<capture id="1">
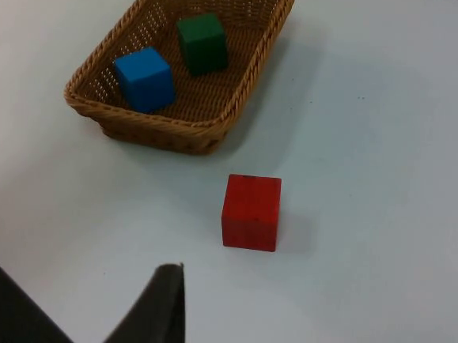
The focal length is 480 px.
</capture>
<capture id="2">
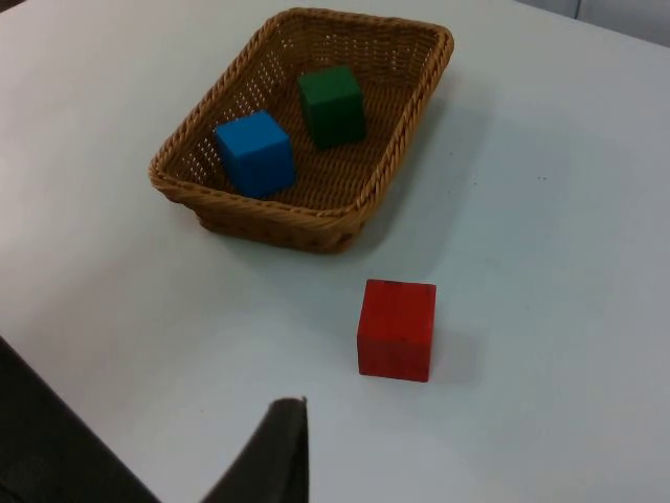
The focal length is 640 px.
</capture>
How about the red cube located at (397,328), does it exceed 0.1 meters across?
nope
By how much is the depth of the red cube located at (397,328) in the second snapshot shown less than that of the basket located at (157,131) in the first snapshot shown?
0.082 meters
